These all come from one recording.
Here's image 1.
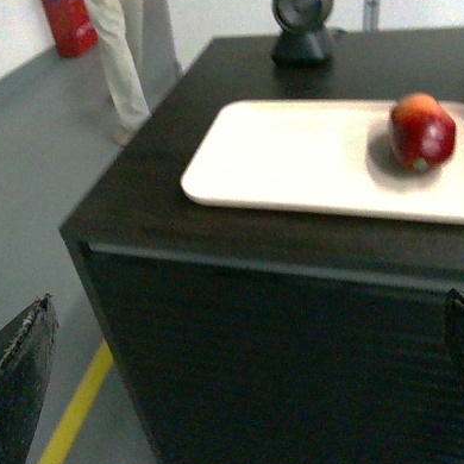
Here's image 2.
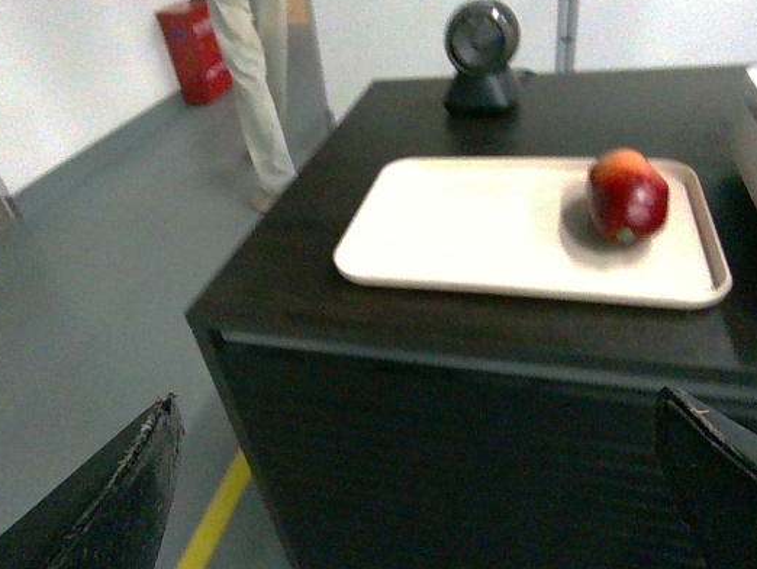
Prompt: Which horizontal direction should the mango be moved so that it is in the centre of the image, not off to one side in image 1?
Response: left

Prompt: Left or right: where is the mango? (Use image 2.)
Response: right

